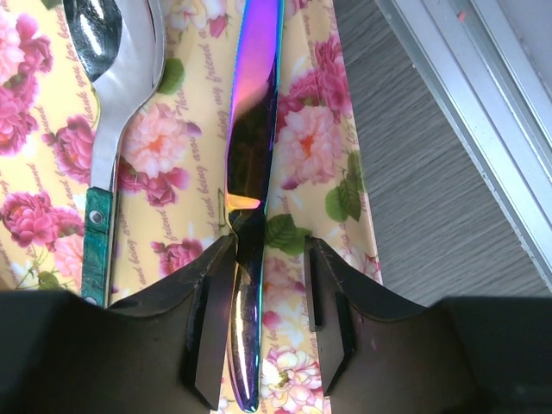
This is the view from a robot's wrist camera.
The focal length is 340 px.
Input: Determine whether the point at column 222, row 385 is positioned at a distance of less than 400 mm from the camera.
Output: Yes.
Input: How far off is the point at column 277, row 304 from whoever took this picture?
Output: 161 mm from the camera.
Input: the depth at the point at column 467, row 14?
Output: 151 mm.
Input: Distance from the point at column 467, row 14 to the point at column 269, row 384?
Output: approx 202 mm
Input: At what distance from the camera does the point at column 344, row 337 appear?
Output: I'd estimate 71 mm.
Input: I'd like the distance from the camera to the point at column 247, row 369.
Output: Around 164 mm.
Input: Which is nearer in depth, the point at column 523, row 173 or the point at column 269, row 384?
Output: Should be the point at column 523, row 173.
